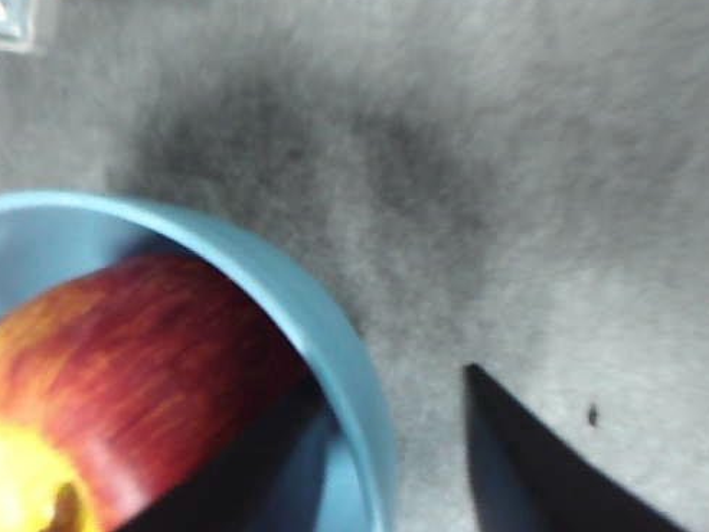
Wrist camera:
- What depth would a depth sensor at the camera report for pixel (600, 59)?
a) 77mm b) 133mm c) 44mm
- b
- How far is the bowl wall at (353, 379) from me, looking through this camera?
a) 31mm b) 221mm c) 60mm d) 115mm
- d
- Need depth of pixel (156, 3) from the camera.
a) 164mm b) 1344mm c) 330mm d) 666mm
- a
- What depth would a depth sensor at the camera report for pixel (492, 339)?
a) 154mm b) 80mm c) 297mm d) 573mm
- a
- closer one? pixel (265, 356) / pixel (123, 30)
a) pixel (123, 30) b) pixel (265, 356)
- b
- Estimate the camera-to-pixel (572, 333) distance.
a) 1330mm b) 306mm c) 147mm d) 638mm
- c
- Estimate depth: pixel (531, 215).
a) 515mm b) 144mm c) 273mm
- b
